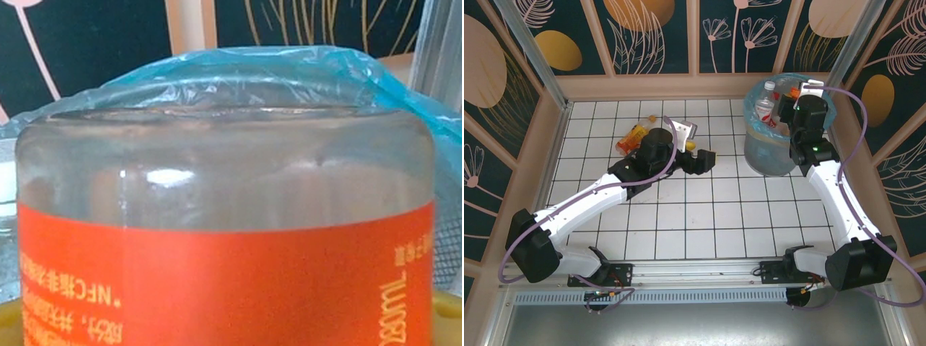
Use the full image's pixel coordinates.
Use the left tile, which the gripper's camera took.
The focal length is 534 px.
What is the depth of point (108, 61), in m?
0.480
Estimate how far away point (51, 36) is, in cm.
45.3
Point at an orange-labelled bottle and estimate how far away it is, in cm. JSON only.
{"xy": [225, 253], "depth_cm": 5.6}
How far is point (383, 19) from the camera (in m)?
0.519
